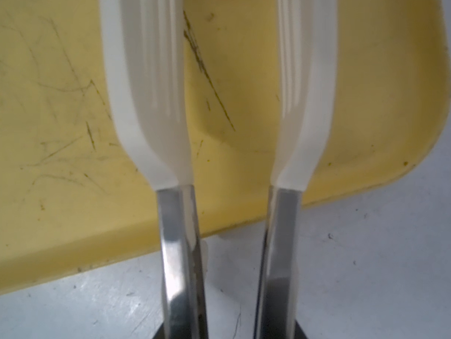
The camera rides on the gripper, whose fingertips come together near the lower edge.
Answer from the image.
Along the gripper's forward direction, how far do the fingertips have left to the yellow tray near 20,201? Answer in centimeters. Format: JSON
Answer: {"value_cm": 2.8}
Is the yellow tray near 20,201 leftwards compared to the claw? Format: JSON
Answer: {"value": true}
